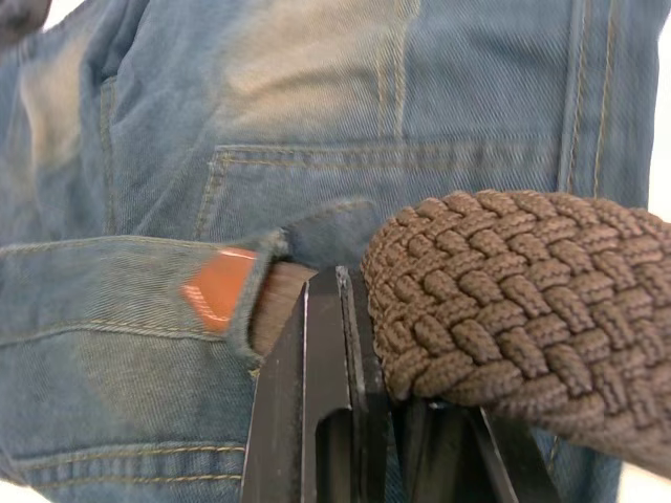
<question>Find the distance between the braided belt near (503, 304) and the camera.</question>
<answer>5.7 centimeters</answer>
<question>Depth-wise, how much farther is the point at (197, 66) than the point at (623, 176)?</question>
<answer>11.4 centimeters</answer>
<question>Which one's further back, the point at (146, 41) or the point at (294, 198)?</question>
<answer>The point at (146, 41)</answer>
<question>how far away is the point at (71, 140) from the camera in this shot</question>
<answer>24.0 centimeters</answer>
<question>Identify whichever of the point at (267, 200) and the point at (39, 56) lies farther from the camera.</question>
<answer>The point at (39, 56)</answer>
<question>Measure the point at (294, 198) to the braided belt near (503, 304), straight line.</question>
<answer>9.7 centimeters</answer>
